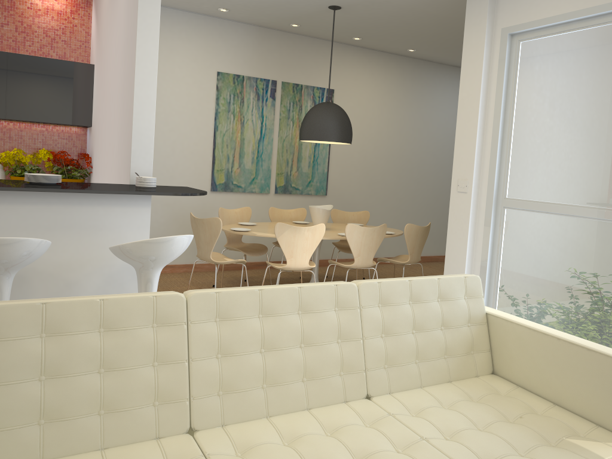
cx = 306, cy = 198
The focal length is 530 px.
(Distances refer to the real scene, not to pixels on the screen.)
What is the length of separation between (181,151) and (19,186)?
3634mm

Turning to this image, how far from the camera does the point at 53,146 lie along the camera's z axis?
580 cm

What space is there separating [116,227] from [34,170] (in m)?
2.67

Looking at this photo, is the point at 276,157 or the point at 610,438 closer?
the point at 610,438

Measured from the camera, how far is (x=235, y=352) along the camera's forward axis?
2.04m

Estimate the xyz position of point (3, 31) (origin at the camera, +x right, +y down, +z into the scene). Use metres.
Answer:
(-3.13, -1.72, 5.48)

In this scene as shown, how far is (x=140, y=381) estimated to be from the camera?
185 centimetres

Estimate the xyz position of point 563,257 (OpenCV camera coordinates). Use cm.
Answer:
(196, 45, 402)

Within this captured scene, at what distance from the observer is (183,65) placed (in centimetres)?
642

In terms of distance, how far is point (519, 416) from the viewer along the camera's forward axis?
7.34 ft

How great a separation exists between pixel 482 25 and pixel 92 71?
3.92 metres

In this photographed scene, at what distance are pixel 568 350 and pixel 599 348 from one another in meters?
0.13

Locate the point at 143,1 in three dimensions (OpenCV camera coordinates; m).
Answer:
(-1.15, -1.40, 3.77)

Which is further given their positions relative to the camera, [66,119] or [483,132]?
[66,119]

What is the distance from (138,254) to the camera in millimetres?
2772

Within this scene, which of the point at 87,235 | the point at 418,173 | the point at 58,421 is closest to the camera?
the point at 58,421

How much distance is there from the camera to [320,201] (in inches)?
296

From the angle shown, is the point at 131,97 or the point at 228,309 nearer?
the point at 228,309

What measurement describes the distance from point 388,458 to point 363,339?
1.89 feet

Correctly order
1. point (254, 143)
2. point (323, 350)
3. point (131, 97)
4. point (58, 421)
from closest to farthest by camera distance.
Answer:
point (58, 421)
point (323, 350)
point (131, 97)
point (254, 143)

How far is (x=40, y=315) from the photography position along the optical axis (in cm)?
174

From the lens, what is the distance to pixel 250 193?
6.99 meters

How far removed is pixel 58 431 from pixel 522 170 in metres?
3.84
